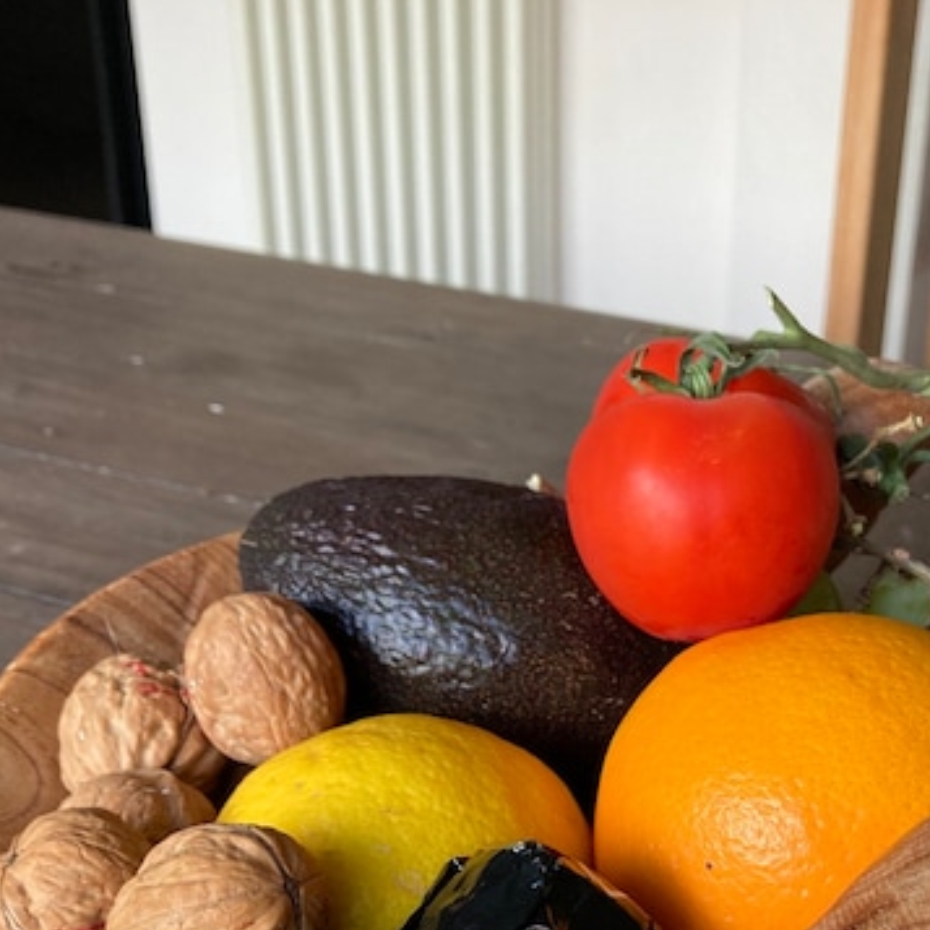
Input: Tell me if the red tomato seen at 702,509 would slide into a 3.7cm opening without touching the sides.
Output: No.
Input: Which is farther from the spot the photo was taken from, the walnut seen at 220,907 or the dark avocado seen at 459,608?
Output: I think the dark avocado.
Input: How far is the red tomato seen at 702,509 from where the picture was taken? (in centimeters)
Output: Around 48.5cm.
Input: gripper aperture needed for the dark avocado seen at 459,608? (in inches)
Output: About 2.2in.
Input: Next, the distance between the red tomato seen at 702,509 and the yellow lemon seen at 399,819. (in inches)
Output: I get 3.5in.
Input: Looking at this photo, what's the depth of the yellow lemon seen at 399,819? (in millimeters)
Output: Depth: 472mm.
